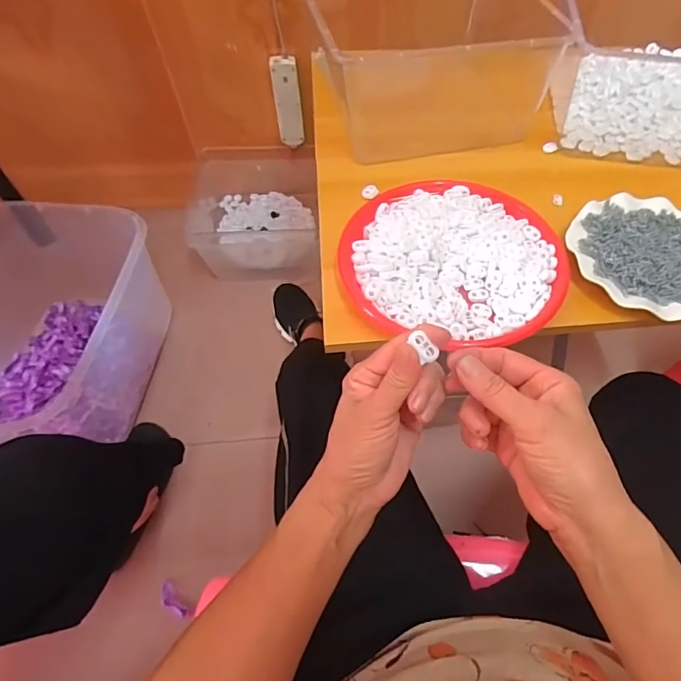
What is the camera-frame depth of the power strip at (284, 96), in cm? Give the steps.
Edges: (281, 55), (294, 147)
True size parallel to the image plane ≈ 20.6 cm
Size in the image = √((294 - 281)² + (147 - 55)²) = 93 px
Focal length ≈ 480 px
Distance = focal length · true size / size in the image = 480 · 20.6 / 93 = 106.3 cm
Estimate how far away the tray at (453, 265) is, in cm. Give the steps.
Edges: (337, 265), (569, 265)
True size parallel to the image plane ≈ 25.4 cm
Size in the image = 569 - 337 = 232 px
Distance = focal length · true size / size in the image = 480 · 25.4 / 232 = 52.6 cm
